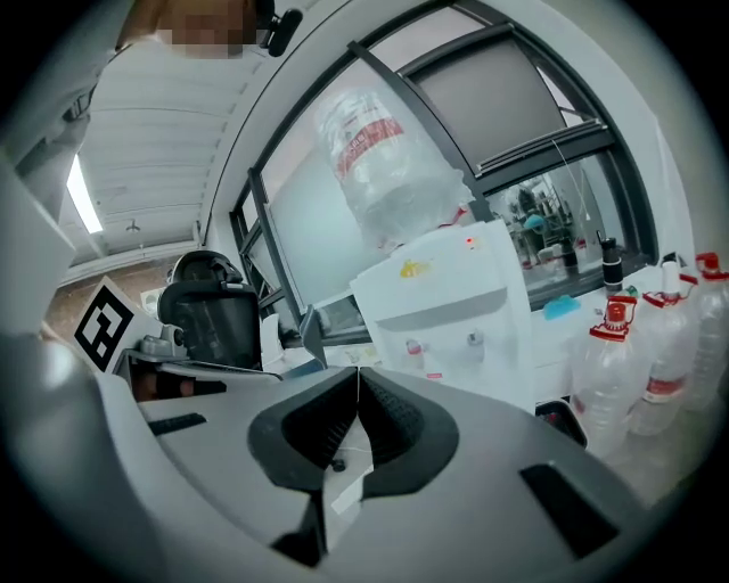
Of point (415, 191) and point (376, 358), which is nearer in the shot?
point (415, 191)

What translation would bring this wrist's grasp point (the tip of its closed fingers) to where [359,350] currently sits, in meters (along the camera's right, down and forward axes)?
(-0.009, 0.349, 0.934)

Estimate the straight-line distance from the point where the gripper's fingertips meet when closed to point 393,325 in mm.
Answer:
241

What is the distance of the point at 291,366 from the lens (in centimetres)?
125.3

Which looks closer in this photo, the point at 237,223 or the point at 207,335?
the point at 207,335

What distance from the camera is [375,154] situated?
0.298 m

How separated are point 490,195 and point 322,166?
116.4 cm

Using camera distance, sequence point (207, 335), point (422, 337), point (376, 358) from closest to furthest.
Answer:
point (422, 337)
point (207, 335)
point (376, 358)

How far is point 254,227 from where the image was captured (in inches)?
72.56

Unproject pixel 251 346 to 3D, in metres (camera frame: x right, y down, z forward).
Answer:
(-0.493, 0.271, 0.667)

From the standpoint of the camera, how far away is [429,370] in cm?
34.1

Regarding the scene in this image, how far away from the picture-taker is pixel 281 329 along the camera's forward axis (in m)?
2.314

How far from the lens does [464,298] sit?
9.66 inches

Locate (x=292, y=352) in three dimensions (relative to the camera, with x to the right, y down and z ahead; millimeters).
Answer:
(-774, 738, 1768)

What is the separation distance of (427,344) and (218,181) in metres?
2.762

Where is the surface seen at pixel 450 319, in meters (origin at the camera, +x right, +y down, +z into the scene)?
(0.163, 0.061, 0.293)

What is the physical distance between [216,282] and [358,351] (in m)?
0.833

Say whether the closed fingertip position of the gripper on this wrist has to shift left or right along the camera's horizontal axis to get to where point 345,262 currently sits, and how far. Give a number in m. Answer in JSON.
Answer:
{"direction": "left", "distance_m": 0.115}

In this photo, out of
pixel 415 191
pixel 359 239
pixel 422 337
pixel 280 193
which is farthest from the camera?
pixel 280 193

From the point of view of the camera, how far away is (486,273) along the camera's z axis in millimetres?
220

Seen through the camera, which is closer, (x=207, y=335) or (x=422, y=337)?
(x=422, y=337)

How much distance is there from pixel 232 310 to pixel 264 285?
1828 mm

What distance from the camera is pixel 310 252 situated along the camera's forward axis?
147.7cm

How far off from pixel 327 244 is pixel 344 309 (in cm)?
60.5

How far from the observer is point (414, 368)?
0.354 m

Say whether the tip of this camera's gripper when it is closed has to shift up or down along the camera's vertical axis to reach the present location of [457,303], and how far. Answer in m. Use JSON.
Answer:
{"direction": "up", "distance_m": 0.025}

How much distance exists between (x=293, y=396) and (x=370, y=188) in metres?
0.370
